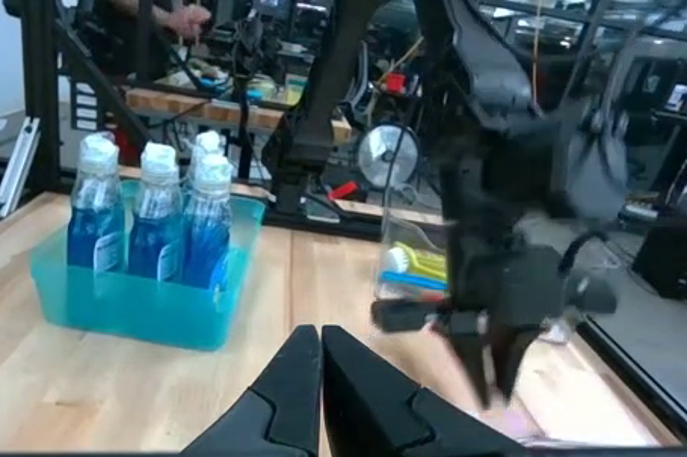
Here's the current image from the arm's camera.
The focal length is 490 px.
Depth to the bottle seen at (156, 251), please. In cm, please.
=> It's roughly 41.3 centimeters from the lens.
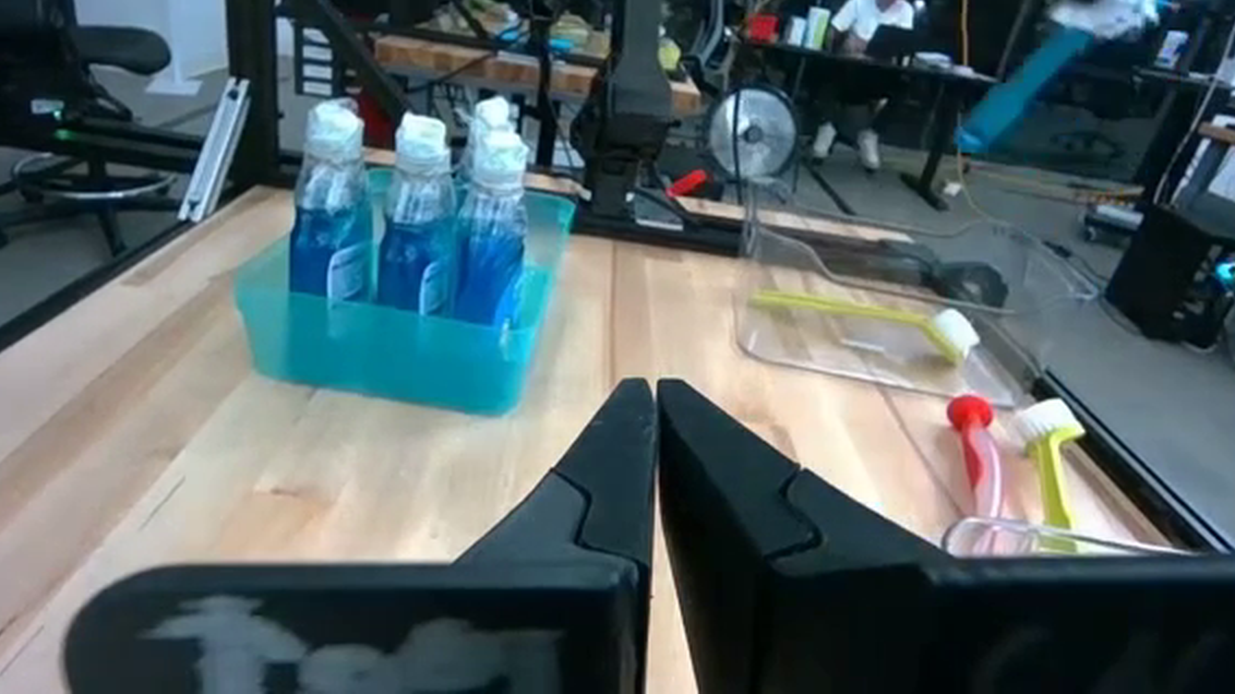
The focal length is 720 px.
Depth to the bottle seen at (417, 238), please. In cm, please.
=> It's roughly 40.5 centimeters from the lens.
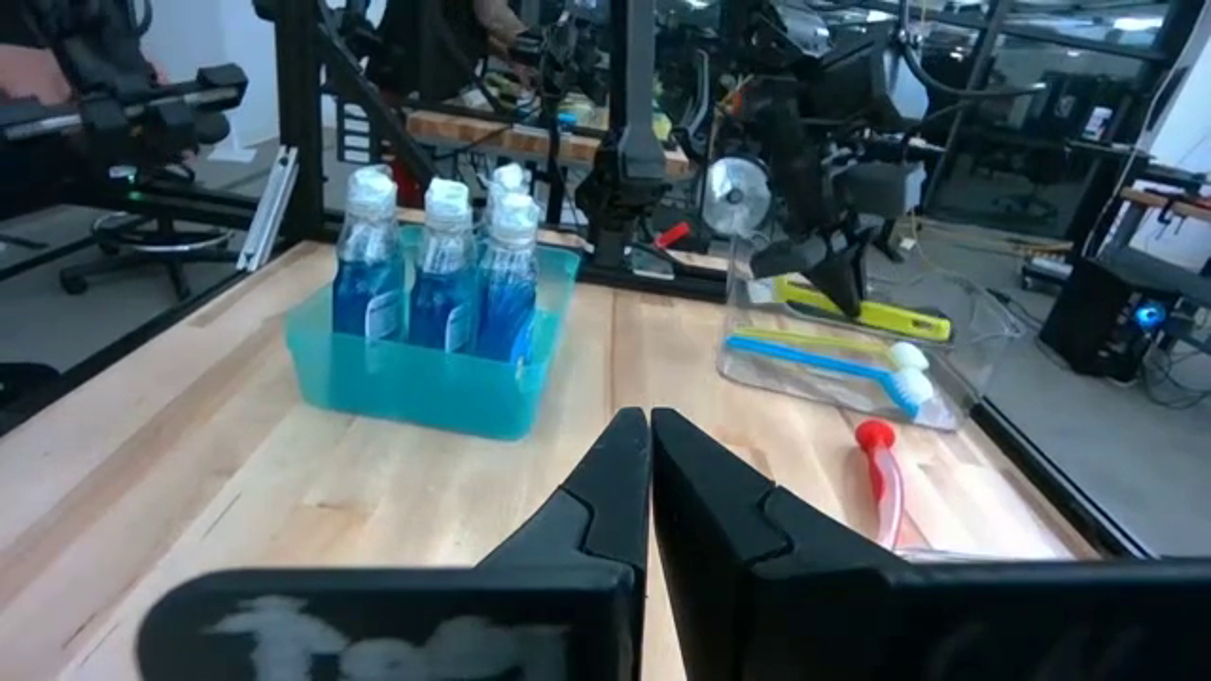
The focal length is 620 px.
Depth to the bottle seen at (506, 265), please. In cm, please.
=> It's roughly 41.0 centimeters from the lens.
